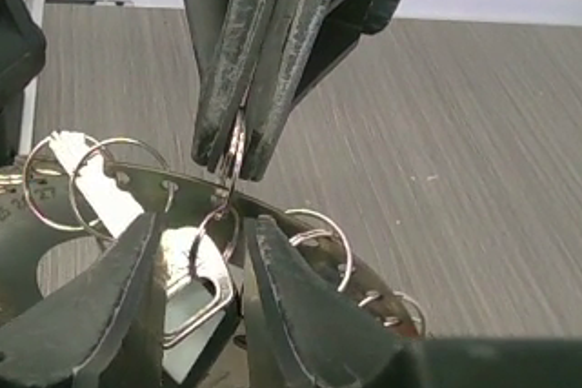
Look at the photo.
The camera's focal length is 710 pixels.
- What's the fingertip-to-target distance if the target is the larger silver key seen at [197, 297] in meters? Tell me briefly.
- Around 0.013 m, I'd say.
